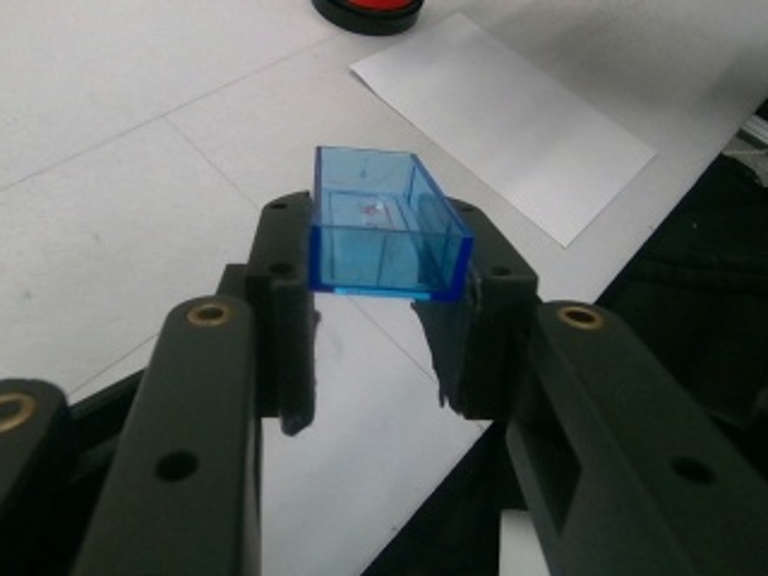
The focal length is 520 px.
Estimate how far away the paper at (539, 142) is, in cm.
29.7
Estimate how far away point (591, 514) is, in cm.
6.1
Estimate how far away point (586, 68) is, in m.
0.325
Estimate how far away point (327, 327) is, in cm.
20.5
